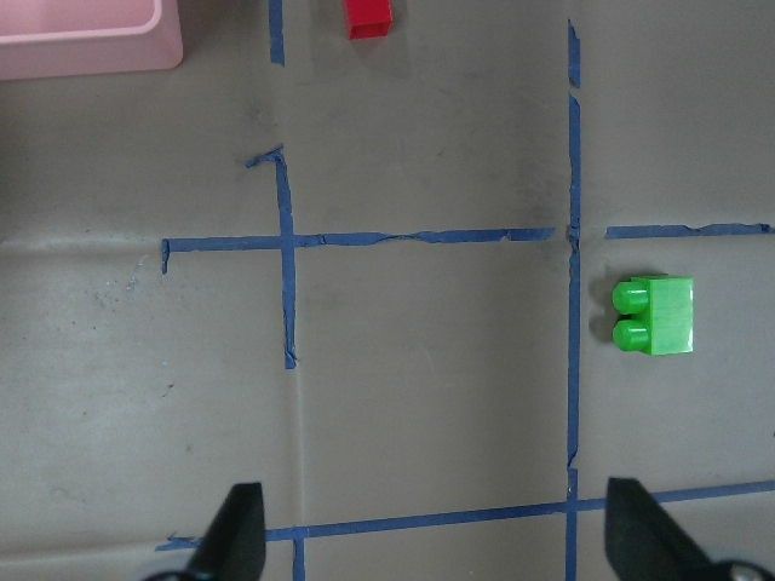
In a selfie-style mirrored version of this photo, is the green block at pixel (654, 315) on the right side? no
Does nudging the red block at pixel (369, 18) on its left side, as the camera sees it, move it closer or farther, relative to the green block at pixel (654, 315)? closer
